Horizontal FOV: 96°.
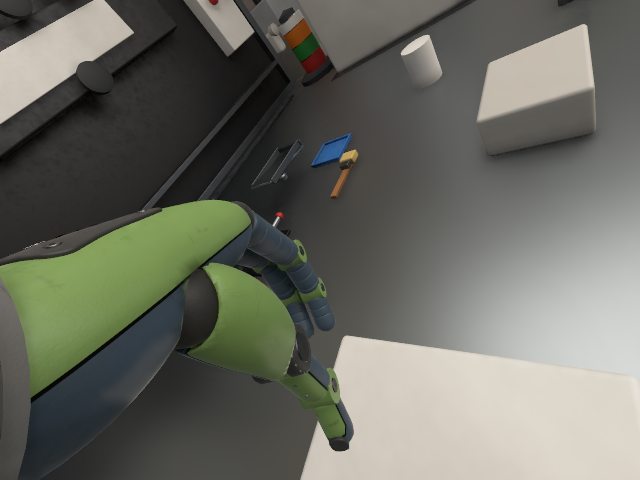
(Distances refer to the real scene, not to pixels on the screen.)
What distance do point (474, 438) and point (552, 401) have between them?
0.247ft

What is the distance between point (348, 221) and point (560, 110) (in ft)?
1.614

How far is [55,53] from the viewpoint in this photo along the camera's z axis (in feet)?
4.209

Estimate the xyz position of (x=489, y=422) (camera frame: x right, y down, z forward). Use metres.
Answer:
(0.158, 0.170, 0.267)

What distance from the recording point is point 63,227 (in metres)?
1.351

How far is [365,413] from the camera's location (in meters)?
0.336

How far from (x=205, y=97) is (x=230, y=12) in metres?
0.609

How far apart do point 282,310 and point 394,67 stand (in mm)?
1524

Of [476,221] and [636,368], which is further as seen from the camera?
[476,221]

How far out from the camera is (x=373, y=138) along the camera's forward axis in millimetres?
1025

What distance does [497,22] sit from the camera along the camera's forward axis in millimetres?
1019

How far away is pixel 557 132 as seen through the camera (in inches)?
21.71

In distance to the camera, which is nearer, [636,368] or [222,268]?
[222,268]

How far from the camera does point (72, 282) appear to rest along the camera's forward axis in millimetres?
52

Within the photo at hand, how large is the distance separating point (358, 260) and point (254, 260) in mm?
535

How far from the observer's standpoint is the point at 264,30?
3170mm

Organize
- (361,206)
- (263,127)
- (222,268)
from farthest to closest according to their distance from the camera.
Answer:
1. (263,127)
2. (361,206)
3. (222,268)

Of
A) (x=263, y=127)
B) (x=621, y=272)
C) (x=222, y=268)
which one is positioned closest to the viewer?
(x=222, y=268)

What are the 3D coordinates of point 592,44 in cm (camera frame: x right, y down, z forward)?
(64.3, -46.1, 67.8)

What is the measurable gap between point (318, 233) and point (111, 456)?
0.828 m

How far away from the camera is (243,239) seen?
0.108 m

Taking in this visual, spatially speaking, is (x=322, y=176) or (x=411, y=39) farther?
(x=411, y=39)

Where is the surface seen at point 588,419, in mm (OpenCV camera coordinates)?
(218, 145, 233)
